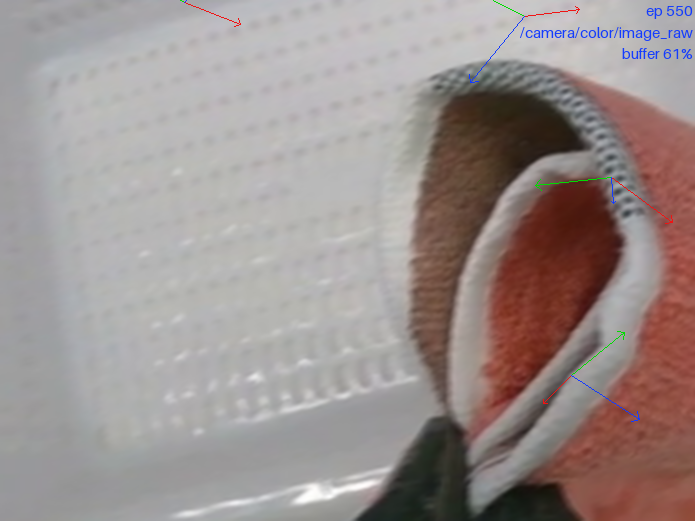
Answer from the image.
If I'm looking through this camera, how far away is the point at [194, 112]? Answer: 44.2 cm
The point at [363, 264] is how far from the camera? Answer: 40.3 cm
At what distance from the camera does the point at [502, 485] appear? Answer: 10.7 cm
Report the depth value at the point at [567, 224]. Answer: 13.2 cm
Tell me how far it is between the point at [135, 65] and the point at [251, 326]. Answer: 13.2 cm
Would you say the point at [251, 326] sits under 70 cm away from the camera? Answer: Yes
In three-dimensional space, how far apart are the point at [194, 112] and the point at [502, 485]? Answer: 35.6 cm
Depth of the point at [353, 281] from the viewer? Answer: 40.2 cm
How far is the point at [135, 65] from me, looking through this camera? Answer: 45.6 cm
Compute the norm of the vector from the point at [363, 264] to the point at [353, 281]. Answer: 0.8 cm
